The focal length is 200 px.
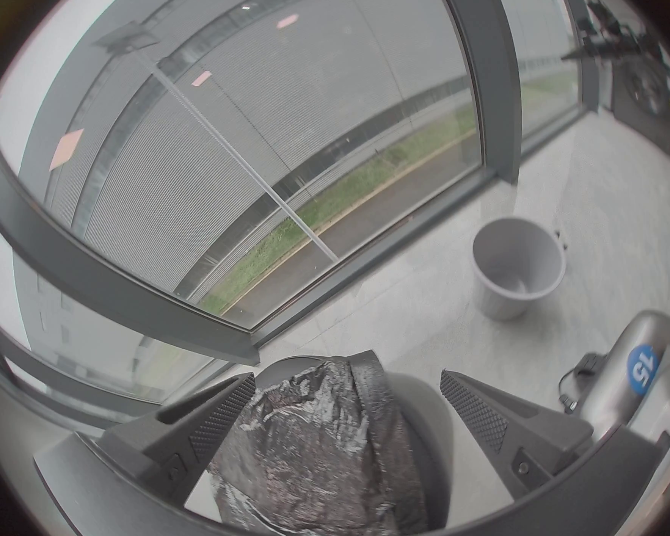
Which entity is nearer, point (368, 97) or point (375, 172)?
point (368, 97)

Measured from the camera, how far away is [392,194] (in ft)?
2.345

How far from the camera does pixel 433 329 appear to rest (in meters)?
0.562

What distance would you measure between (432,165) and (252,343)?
1137 mm

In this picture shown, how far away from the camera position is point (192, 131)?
1.268 ft

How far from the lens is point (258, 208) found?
1.948 ft

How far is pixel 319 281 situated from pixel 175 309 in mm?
613

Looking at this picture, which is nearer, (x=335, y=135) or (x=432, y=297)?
(x=335, y=135)

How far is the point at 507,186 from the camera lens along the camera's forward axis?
65.2 cm

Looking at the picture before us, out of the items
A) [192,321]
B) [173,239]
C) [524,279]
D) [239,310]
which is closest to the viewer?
[524,279]

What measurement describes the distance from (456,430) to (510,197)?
34.95 inches

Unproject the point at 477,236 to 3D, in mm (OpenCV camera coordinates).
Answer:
(343, -80, 404)

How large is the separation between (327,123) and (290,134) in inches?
4.29

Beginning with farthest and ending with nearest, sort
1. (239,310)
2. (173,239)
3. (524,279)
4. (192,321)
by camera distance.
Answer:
(239,310), (192,321), (173,239), (524,279)

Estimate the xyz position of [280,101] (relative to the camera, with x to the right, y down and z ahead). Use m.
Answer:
(-0.148, -0.437, 0.416)

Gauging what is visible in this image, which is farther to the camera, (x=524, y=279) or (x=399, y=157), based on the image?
(x=399, y=157)

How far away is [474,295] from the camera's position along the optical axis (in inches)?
20.32

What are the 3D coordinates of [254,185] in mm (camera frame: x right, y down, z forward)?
(-240, -245, 545)

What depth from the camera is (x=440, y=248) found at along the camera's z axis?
0.696m

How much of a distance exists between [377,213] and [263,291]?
570 mm

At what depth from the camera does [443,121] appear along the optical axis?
561mm

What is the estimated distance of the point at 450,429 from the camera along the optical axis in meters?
0.385

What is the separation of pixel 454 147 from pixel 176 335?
1.296 m
